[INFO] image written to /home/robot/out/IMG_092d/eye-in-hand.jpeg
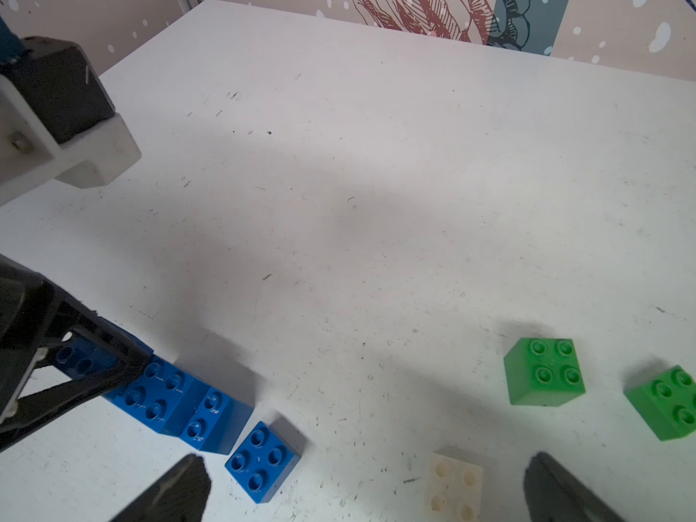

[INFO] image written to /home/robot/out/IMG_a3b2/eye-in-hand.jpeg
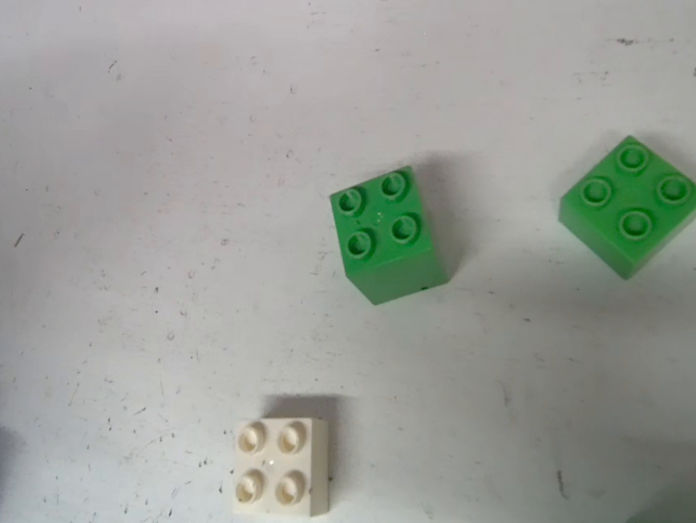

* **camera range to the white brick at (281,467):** 197 mm.
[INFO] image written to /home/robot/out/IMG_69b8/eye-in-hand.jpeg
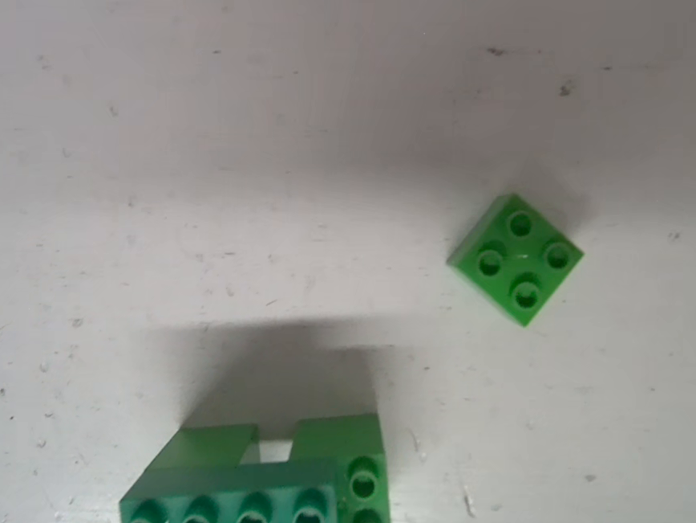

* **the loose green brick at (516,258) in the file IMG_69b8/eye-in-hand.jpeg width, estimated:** 35 mm.
